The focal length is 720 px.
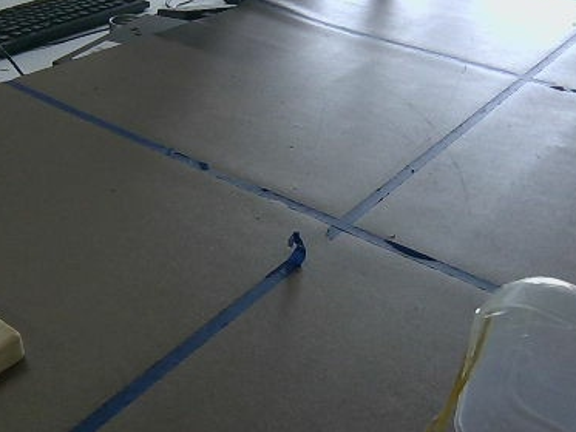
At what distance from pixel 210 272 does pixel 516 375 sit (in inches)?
9.56

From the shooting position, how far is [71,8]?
1.203 meters

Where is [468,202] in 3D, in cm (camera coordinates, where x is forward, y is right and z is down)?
(57.4, 14.4, -1.0)

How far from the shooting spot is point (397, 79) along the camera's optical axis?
2.621ft

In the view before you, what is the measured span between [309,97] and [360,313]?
1.123 ft

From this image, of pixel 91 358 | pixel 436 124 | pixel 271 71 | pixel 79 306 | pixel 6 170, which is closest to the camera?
pixel 91 358

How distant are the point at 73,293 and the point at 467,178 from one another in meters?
0.339

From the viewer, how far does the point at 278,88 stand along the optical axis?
751mm

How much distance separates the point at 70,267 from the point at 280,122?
28.0cm

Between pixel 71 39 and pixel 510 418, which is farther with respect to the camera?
pixel 71 39

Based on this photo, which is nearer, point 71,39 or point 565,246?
point 565,246

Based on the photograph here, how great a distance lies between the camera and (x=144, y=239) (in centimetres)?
50.1

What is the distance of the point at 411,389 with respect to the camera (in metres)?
0.394

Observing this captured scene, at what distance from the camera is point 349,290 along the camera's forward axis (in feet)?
1.528

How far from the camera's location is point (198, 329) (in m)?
0.425

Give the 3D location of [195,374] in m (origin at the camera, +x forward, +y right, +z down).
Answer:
(0.393, -0.051, 0.087)

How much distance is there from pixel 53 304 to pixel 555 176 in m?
0.427

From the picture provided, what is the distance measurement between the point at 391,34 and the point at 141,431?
2.306 feet

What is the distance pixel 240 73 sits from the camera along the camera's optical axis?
2.570 feet

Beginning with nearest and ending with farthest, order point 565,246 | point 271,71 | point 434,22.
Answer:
point 565,246
point 271,71
point 434,22

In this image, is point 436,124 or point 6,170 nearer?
point 6,170

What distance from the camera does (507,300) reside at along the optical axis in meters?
0.250

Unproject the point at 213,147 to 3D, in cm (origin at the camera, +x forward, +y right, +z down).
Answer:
(62.8, -6.5, -6.0)
